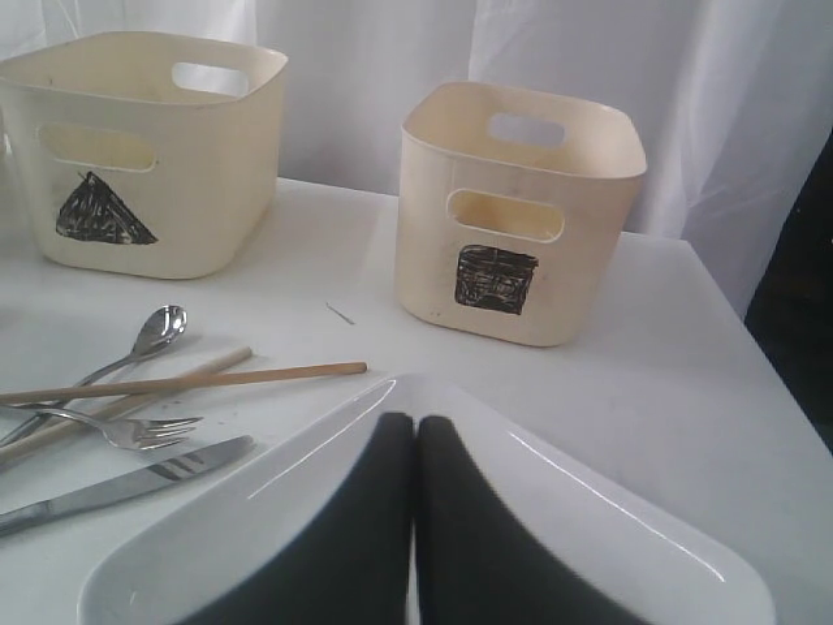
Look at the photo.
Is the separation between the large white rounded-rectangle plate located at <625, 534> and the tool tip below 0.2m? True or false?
False

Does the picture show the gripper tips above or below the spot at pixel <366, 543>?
Above

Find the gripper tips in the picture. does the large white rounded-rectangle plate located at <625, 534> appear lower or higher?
Lower

